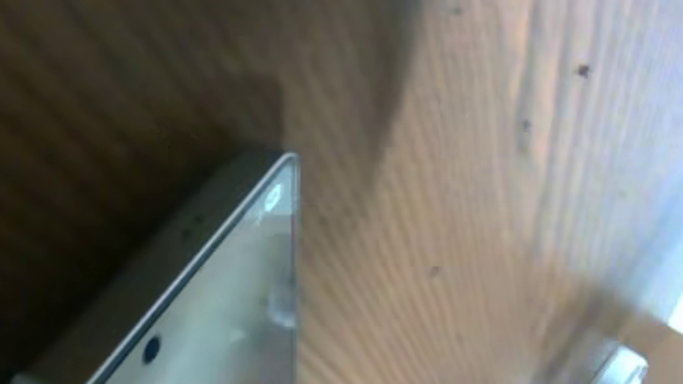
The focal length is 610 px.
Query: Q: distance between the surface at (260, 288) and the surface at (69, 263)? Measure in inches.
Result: 1.3 in
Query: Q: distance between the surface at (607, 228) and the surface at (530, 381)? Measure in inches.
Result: 5.0 in
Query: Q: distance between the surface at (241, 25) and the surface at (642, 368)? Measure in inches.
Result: 28.4 in
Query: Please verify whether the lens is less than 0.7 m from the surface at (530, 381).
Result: Yes
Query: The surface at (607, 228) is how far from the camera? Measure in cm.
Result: 33.9 cm
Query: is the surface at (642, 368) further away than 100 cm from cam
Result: No
